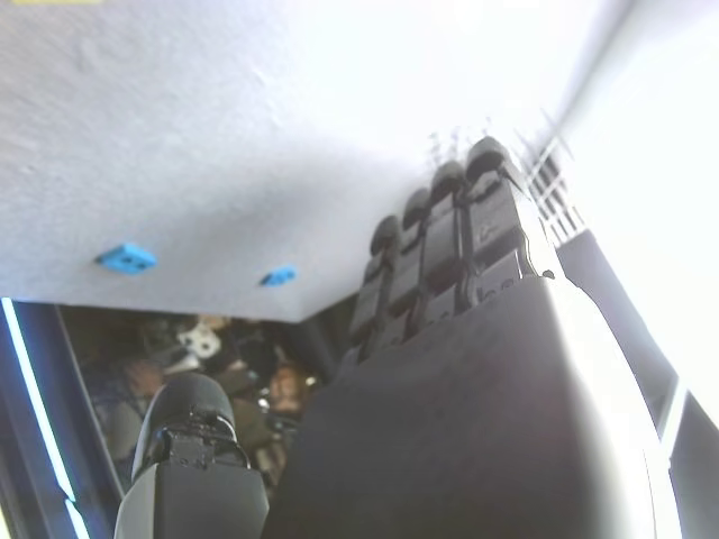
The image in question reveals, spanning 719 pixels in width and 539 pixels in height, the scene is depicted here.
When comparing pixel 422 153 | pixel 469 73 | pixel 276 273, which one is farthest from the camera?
pixel 276 273

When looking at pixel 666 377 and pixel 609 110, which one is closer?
pixel 609 110

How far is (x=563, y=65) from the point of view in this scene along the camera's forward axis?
1.282ft

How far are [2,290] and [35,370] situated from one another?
0.296 meters

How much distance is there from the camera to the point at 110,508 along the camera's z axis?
502 millimetres

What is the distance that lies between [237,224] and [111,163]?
144 mm

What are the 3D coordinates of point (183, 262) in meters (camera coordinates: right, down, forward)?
(-0.208, -0.026, 0.384)

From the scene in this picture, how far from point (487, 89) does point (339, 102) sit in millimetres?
166

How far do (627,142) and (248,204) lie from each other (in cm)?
45.8

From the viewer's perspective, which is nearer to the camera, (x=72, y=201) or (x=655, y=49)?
(x=72, y=201)

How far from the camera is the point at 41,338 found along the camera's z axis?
20.49 inches

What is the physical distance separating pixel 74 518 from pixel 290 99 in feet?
1.857

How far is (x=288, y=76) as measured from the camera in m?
0.230

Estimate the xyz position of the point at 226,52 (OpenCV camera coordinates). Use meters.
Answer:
(-0.084, -0.125, 0.195)

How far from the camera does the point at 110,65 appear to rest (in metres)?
0.171

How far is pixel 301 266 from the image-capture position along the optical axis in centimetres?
57.4

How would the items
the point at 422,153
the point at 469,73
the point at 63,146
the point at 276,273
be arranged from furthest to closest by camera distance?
the point at 276,273
the point at 422,153
the point at 469,73
the point at 63,146

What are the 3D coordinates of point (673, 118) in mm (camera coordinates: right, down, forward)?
(310, -181, 391)

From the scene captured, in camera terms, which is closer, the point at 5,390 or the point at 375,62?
the point at 375,62

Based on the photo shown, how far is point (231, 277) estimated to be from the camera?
0.482m

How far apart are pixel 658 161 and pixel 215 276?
0.555 m

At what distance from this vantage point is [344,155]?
34.5 centimetres

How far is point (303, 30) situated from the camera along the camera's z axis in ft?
0.676
